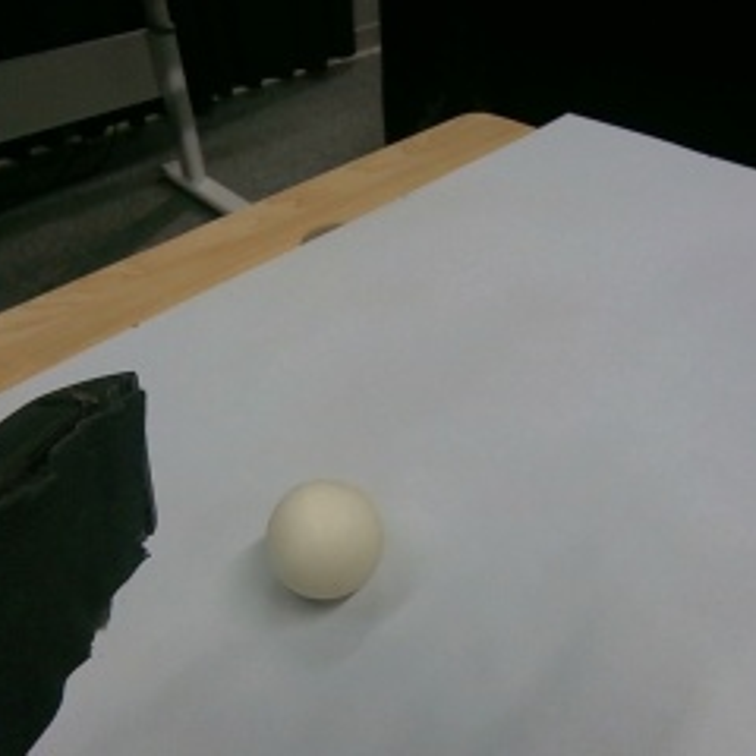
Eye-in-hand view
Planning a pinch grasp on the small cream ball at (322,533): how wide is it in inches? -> It measures about 1.5 inches.
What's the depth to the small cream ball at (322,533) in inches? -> Estimated at 8.6 inches.
